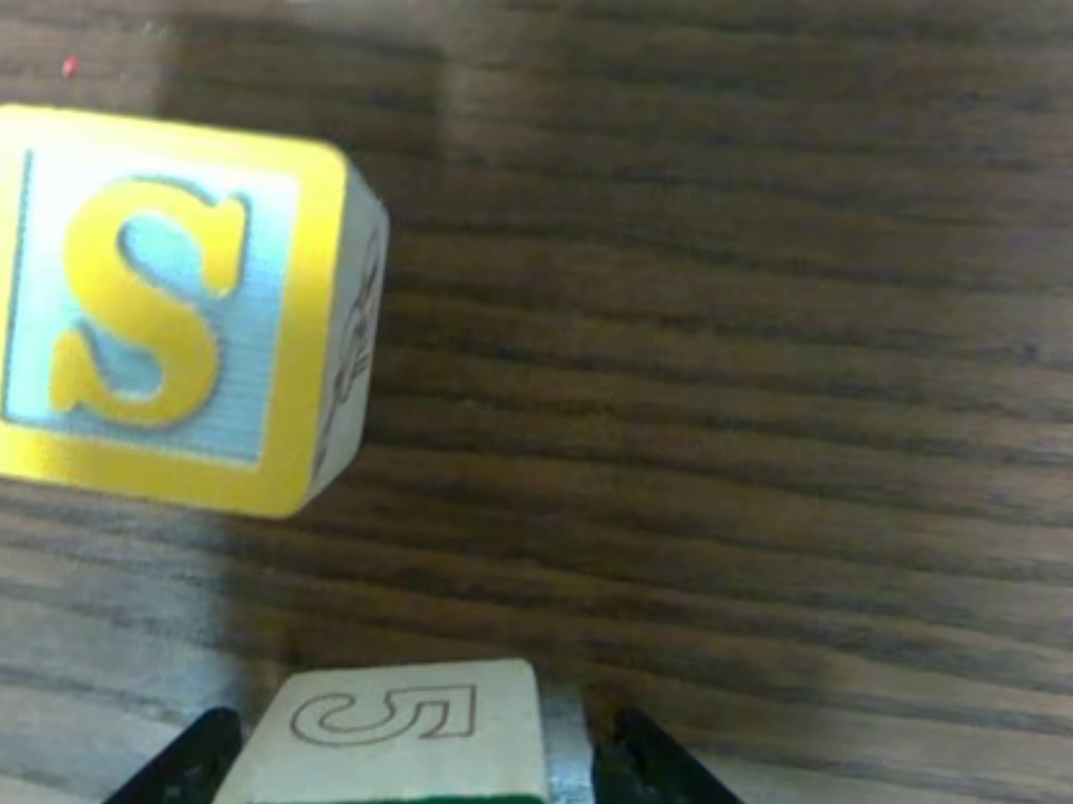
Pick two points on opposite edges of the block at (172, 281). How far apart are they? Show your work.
Physical span ≈ 3.0 cm
Opposite edges: (144, 497), (192, 128)
Span in pixels = √((192 − 144)² + (497 − 128)²) = 372 px
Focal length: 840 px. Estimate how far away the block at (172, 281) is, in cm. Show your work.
Depth = focal length × physical span ÷ span in pixels = 840 × 3.0 ÷ 372 = 6.8 cm
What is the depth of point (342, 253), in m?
0.066
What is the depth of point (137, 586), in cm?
10.2
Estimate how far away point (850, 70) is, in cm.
8.7
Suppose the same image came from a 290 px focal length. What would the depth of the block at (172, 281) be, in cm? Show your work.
Depth = focal length × physical span ÷ span in pixels = 290 × 3.0 ÷ 372 = 2.3 cm
